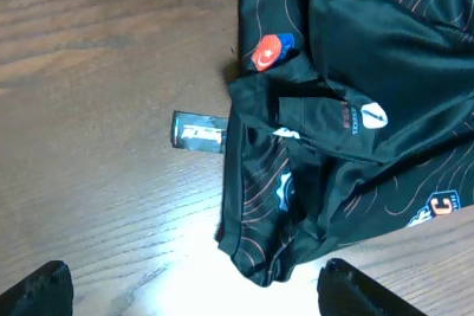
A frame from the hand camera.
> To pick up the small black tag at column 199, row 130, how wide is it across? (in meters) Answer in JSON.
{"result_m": 0.030}
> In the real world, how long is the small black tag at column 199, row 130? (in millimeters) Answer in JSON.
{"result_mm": 45}
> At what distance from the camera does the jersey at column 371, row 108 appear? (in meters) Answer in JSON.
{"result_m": 0.301}
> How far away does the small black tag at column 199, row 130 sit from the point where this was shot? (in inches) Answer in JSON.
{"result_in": 12.8}
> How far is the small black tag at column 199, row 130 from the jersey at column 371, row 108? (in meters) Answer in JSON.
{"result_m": 0.139}
